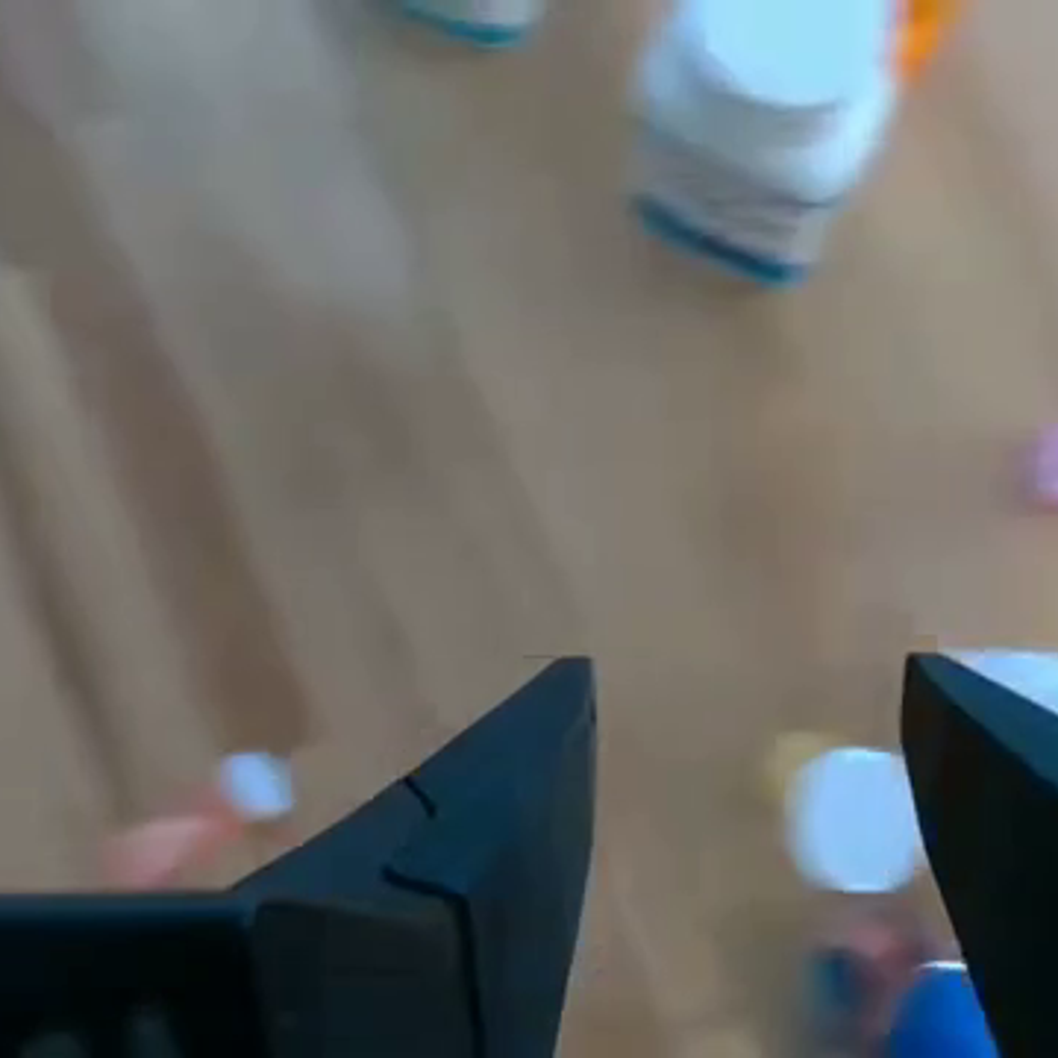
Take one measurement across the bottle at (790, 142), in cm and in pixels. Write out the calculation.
Real size ≈ 5.1 cm
Opposite edges: (639, 142), (880, 142)
Apparent size = 880 − 639 = 241 px
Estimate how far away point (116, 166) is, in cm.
39.3
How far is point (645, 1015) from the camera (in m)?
0.332
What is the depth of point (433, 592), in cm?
38.6
